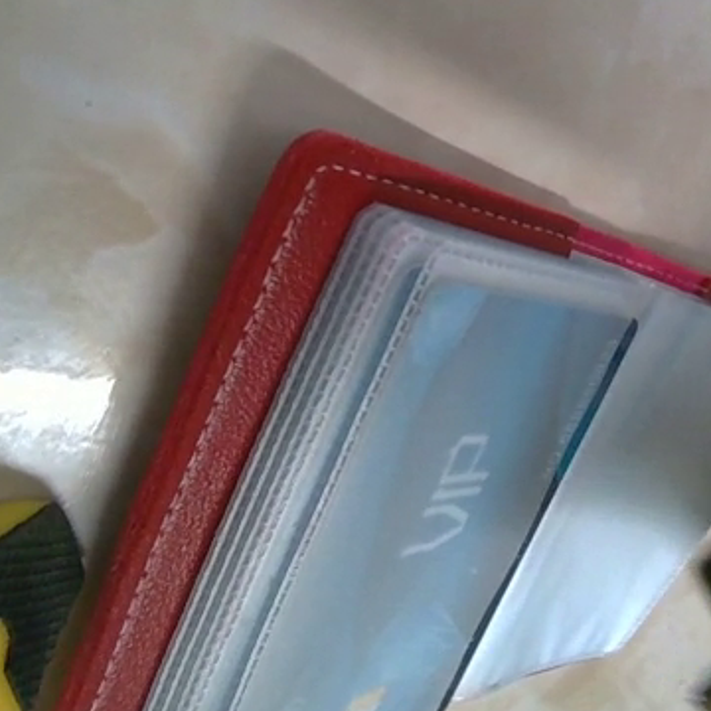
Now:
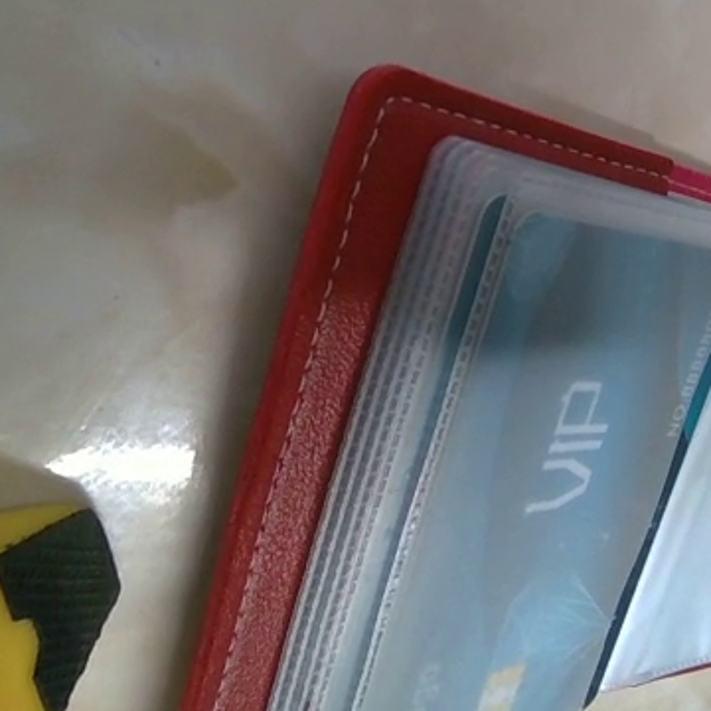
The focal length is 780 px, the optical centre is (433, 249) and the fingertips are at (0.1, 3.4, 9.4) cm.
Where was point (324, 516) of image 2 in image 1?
[208, 562]
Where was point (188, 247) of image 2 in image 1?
[102, 289]
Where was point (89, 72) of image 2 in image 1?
[12, 108]
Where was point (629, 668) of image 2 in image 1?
[479, 681]
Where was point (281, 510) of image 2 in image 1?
[165, 556]
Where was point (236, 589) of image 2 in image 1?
[111, 634]
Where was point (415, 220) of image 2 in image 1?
[333, 283]
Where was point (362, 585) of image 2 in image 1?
[238, 629]
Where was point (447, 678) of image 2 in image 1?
[311, 708]
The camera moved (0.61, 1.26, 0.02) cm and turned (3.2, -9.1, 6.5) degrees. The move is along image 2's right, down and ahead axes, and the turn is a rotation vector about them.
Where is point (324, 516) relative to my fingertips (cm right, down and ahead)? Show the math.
In image 1: (208, 562)
Lens distortion: small
Corrected for the turn = (208, 562) rotated by (-3.2, 9.1, -6.5) degrees = (372, 620)
Disparity in y = 620 - 516 = 104 px
Pixels from centre = 620 - 249 = 371 px
Depth = (focal length * move down - pixels from centre * move ahead) / disparity = (780 * 1.26 - 371 * 0.02) / 104 = (982.8 - 7.42) / 104 = 975.38 / 104 = 9.4 cm
Right of the camera = (x - centre x) * depth / focal length = (324 - 433) * 9.4 / 780 = -1.3 cm
Down from the camera = (y - centre y) * depth / focal length = (516 - 249) * 9.4 / 780 = 3.2 cm
From the fingertips = (right, down, depth) - fingertips = (-1.3, 3.2, 9.4) - (0.1, 3.4, 9.4) = (-1.4, -0.2, 0.0) cm
Would the fingertips close on that exact spot? yes
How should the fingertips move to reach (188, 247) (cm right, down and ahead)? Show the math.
In image 1: (102, 289)
Lens distortion: small
Corrected for the turn = (102, 289) rotated by (-3.2, 9.1, -6.5) degrees = (247, 358)
Disparity in y = 358 - 247 = 111 px
Pixels from centre = 358 - 249 = 109 px
Depth = (focal length * move down - pixels from centre * move ahead) / disparity = (780 * 1.26 - 109 * 0.02) / 111 = (982.8 - 2.18) / 111 = 980.62 / 111 = 8.8 cm
Right of the camera = (x - centre x) * depth / focal length = (188 - 433) * 8.8 / 780 = -2.8 cm
Down from the camera = (y - centre y) * depth / focal length = (247 - 249) * 8.8 / 780 = 0.0 cm
From the fingertips = (right, down, depth) - fingertips = (-2.8, 0.0, 8.8) - (0.1, 3.4, 9.4) = (-2.9, -3.4, -0.6) cm
Would the fingertips close on that exact spot? no
